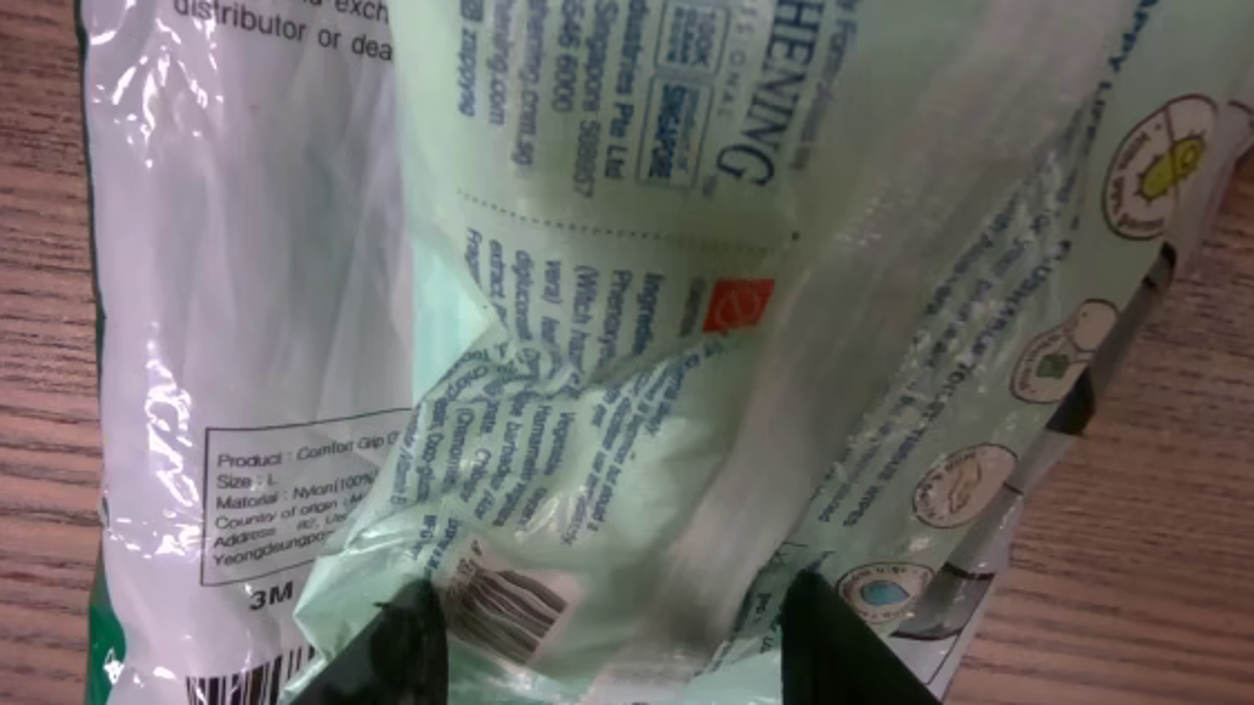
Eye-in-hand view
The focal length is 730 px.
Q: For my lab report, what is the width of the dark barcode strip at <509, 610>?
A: 0.4 inches
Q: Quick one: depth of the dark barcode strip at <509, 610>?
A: 3.2 inches
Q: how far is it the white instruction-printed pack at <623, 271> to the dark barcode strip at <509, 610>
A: 1.7 inches
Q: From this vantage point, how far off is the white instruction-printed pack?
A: 2.5 inches
